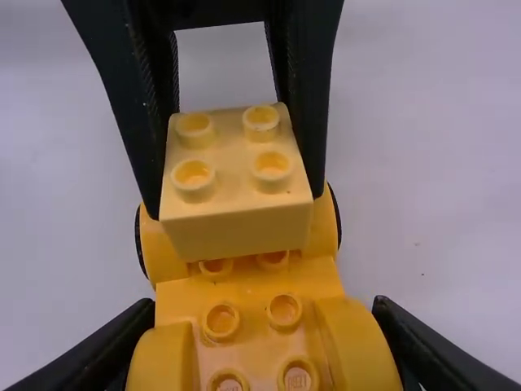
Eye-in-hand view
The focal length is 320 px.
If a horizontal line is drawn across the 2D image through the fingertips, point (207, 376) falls below it.
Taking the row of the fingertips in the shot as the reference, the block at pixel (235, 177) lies above it.
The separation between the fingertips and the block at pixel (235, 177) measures 4.6 cm.
